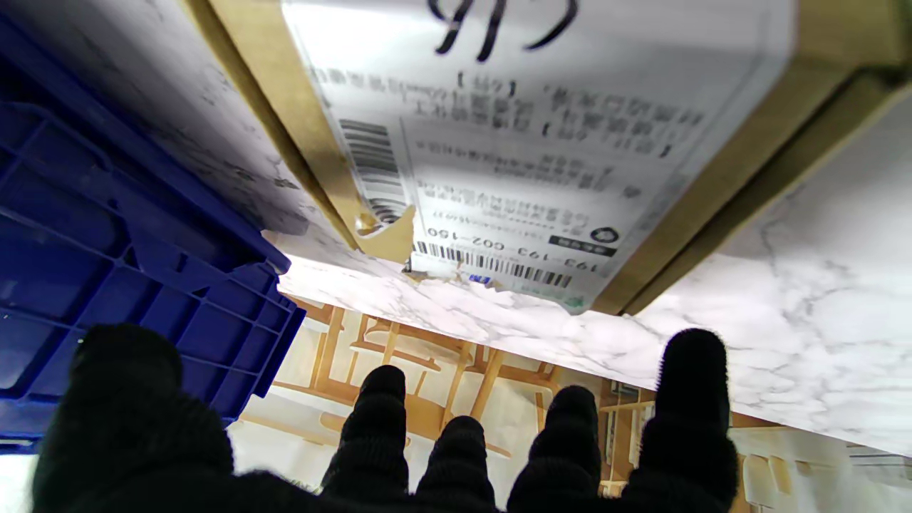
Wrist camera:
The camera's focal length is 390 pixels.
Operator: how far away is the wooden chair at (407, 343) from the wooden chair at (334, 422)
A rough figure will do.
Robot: 17 centimetres
